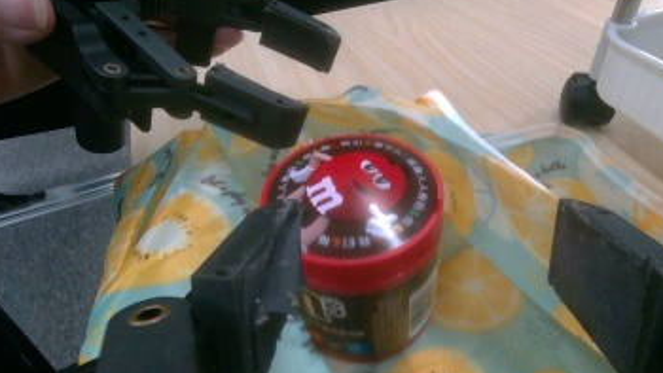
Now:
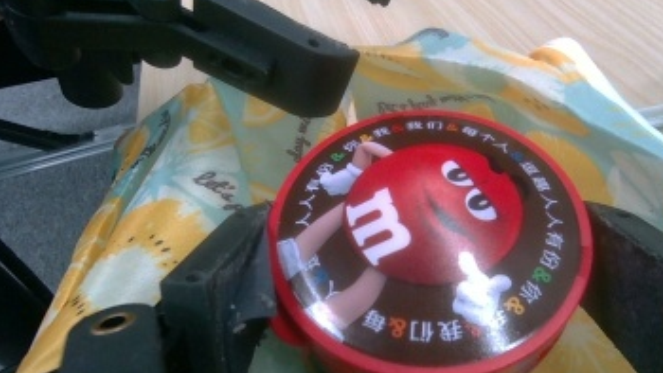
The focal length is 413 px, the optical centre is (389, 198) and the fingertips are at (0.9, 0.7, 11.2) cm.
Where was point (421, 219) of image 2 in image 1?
[348, 190]
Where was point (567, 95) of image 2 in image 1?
[430, 122]
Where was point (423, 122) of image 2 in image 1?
[350, 141]
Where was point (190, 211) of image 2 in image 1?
[200, 198]
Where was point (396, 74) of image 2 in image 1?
[336, 116]
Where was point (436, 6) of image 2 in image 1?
[371, 67]
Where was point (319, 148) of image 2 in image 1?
[288, 158]
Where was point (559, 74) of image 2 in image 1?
[428, 111]
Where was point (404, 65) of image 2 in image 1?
[340, 110]
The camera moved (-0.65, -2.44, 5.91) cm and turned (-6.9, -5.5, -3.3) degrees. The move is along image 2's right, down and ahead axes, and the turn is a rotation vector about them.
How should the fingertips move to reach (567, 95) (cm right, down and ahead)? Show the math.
In image 1: (430, 122)
Lens distortion: small
Corrected for the turn = (430, 122) rotated by (6.9, 5.5, 3.3) degrees = (478, 71)
Parallax in x = 478 - 567 = -89 px
Pixels from centre = 478 - 389 = 89 px
Depth = (focal length · move right - pixels from centre · move ahead) / parallax = (413 · (-0.65) - 89 · 5.91) / (-89) = (-268.45 - 525.99) / (-89) = -794.44 / (-89) = 8.9 cm
Right of the camera = (x - centre x) · depth / focal length = (567 - 389) · 8.9 / 413 = 3.8 cm
Down from the camera = (y - centre y) · depth / focal length = (95 - 198) · 8.9 / 413 = -2.2 cm
Offset = (right, down, depth) - fingertips = (3.8, -2.2, 8.9) - (0.9, 0.7, 11.2) = (2.9, -2.9, -2.3) cm
Is that point where the fingertips would close? no
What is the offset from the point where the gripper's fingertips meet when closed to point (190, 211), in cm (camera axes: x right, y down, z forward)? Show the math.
In image 1: (200, 198)
Lens distortion: small
Corrected for the turn = (200, 198) rotated by (6.9, 5.5, 3.3) degrees = (246, 139)
Parallax in y = 139 - 211 = -72 px
Pixels from centre = 139 - 198 = -59 px
Depth = (focal length · move down - pixels from centre · move ahead) / parallax = (413 · (-2.44) - (-59) · 5.91) / (-72) = (-1007.72 - (-348.69)) / (-72) = -659.03 / (-72) = 9.2 cm
Right of the camera = (x - centre x) · depth / focal length = (190 - 389) · 9.2 / 413 = -4.4 cm
Down from the camera = (y - centre y) · depth / focal length = (211 - 198) · 9.2 / 413 = 0.3 cm
Offset = (right, down, depth) - fingertips = (-4.4, 0.3, 9.2) - (0.9, 0.7, 11.2) = (-5.3, -0.4, -2.0) cm
Is that point where the fingertips would close? no
